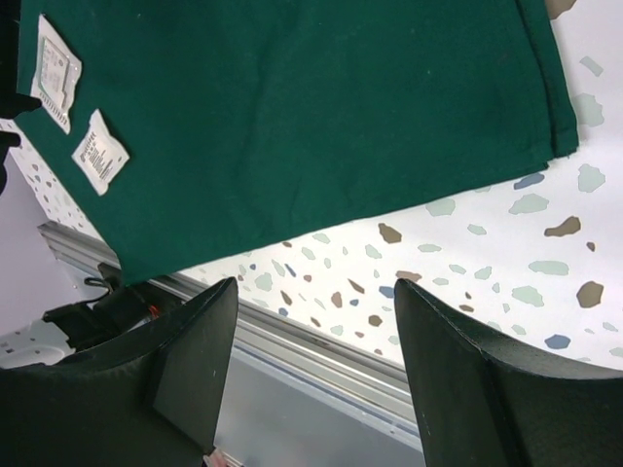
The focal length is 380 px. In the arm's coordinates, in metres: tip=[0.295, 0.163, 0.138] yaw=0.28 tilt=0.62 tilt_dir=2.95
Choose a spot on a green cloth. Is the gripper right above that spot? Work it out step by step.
Green cloth: at (274, 121)
Where the gripper would land: (425, 171)
Offset right in the image ≈ -0.116 m
Offset up in the image ≈ 0.012 m
Image right, in the arm's axes = (cos(yaw), sin(yaw)) = (cos(0.28), sin(0.28)) = (0.961, 0.276)
Image up, in the arm's axes = (-sin(yaw), cos(yaw)) = (-0.276, 0.961)
Move = offset right × image right + offset up × image up = -0.116 × (0.961, 0.276) + 0.012 × (-0.276, 0.961) = (-0.115, -0.020) m
New position = tip + move = (0.295, 0.163) + (-0.115, -0.020) = (0.180, 0.143) m
Distance to move = √((-0.115)² + (-0.020)²) = 0.117 m
Lined up (within 0.02 m)? 0.117 ≥ 0.02, so no
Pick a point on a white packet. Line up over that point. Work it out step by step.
White packet: at (59, 67)
Where the gripper would land: (425, 171)
Offset right in the image ≈ -0.388 m
Offset up in the image ≈ 0.023 m
Image right, in the arm's axes = (cos(yaw), sin(yaw)) = (cos(0.28), sin(0.28)) = (0.961, 0.276)
Image up, in the arm's axes = (-sin(yaw), cos(yaw)) = (-0.276, 0.961)
Move = offset right × image right + offset up × image up = -0.388 × (0.961, 0.276) + 0.023 × (-0.276, 0.961) = (-0.379, -0.085) m
New position = tip + move = (0.295, 0.163) + (-0.379, -0.085) = (-0.084, 0.078) m
Distance to move = √((-0.379)² + (-0.085)²) = 0.388 m
Lined up before moving (within 0.02 m)? 0.388 ≥ 0.02, so no
